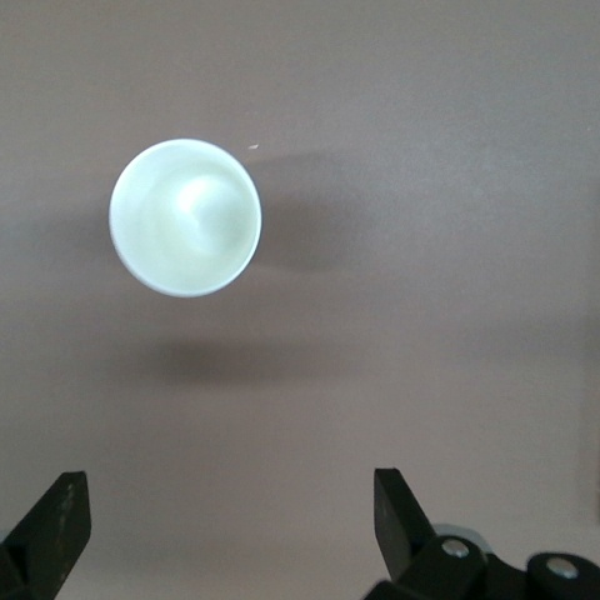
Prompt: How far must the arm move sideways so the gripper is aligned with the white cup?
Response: Left 1.5 inches.

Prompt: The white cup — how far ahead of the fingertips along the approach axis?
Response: Approximately 6.7 inches.

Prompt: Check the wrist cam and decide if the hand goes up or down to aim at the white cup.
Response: Up.

